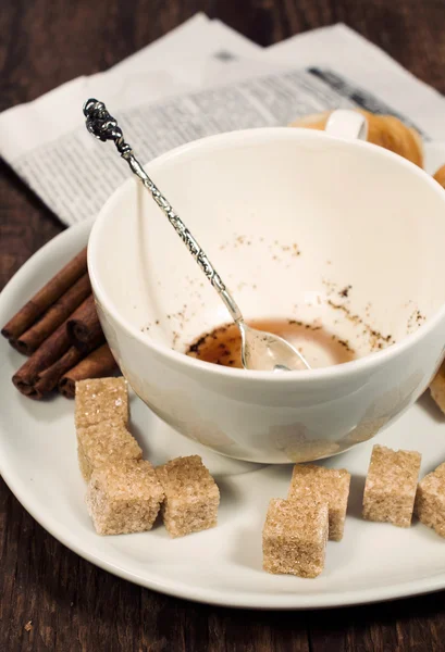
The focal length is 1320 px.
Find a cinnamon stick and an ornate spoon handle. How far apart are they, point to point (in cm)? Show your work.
Cinnamon stick: at (50, 355), depth: about 40.8 cm
Ornate spoon handle: at (125, 151), depth: about 38.6 cm
Gap in the image plane: about 6.5 cm
Depth gap = 40.8 - 38.6 = 2.2 cm
Total distance = sqrt(gap in the image plane^2 + depth gap^2) = sqrt(6.5^2 + 2.2^2) = 6.9 cm
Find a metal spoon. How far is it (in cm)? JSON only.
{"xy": [251, 338], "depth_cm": 39.7}
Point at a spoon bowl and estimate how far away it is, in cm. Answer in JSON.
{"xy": [269, 352], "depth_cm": 39.6}
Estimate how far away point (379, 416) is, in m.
0.34
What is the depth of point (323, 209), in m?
0.42
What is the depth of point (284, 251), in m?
0.43
